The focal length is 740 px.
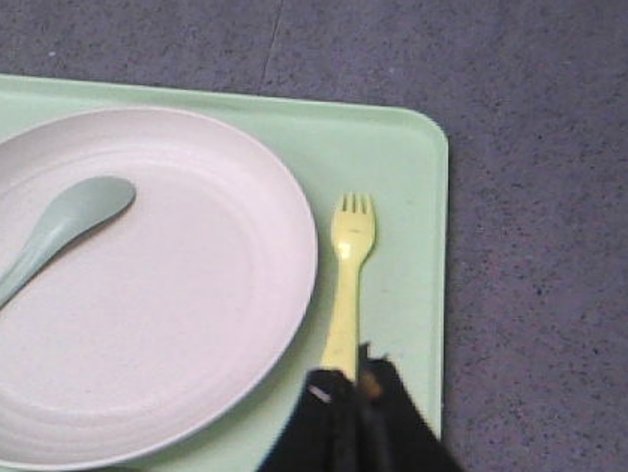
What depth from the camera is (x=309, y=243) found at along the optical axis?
1.311 ft

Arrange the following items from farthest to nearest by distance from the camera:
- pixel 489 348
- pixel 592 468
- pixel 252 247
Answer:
pixel 252 247 → pixel 489 348 → pixel 592 468

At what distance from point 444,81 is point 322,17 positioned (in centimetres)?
11.3

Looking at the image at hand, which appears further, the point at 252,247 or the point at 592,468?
the point at 252,247

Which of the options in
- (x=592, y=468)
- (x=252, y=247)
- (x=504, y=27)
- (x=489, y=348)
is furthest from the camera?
(x=504, y=27)

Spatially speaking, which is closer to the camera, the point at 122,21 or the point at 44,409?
the point at 44,409

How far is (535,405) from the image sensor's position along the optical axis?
374 millimetres

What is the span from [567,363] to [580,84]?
222 mm

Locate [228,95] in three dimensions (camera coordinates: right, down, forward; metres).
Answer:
(-0.057, -0.095, 0.497)

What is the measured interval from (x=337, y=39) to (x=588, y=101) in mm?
185

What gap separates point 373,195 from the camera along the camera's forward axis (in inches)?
17.91

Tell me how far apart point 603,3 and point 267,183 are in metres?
0.32

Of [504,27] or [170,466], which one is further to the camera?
[504,27]

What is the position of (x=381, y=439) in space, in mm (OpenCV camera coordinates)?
(8, 24, 89)

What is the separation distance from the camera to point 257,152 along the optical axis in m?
0.44

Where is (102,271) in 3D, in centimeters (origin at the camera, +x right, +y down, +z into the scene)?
(-11.9, 2.0, 42.3)

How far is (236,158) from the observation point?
1.480ft

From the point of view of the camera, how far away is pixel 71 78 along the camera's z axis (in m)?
0.53

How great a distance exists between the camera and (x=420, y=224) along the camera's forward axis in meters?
0.44

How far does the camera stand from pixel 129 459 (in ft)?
1.09

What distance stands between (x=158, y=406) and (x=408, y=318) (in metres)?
0.14

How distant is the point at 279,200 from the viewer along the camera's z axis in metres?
0.43

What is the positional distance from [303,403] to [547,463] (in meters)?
0.29
